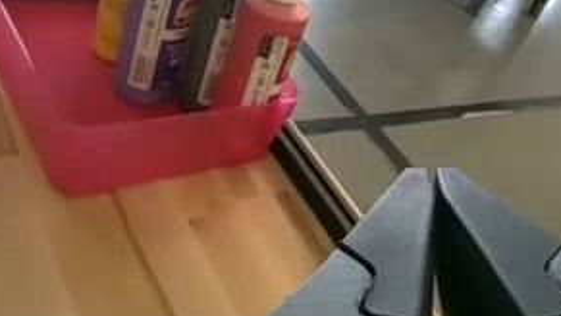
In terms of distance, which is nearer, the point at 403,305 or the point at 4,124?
the point at 403,305

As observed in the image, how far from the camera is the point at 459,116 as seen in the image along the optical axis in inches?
92.98

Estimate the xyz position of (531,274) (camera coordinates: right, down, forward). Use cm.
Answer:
(2.7, 1.3, 6.6)

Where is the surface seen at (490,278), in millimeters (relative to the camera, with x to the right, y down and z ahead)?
(24, 14, 71)

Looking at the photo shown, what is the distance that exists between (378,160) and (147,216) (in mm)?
1611

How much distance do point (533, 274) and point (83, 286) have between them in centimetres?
36.9

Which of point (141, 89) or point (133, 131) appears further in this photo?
point (141, 89)

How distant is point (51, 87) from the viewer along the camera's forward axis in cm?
52.6

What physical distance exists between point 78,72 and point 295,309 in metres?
0.520

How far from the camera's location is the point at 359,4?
288.8 cm

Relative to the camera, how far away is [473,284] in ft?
0.256

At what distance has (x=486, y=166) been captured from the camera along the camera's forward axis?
7.097 feet

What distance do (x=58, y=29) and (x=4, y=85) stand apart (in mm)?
100

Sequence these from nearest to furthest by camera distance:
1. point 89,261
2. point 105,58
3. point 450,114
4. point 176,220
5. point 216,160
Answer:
point 89,261
point 176,220
point 216,160
point 105,58
point 450,114

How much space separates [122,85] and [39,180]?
10.9cm

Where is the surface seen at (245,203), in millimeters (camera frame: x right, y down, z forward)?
(-24, 33, 491)

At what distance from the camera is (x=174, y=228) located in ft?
1.487

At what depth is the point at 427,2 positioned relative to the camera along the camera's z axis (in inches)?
124.08

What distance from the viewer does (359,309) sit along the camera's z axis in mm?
62

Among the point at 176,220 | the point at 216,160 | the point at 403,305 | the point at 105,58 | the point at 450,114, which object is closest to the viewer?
the point at 403,305

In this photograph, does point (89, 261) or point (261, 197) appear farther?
point (261, 197)

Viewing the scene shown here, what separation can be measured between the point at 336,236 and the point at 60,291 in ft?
0.618

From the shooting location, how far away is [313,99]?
217.5cm
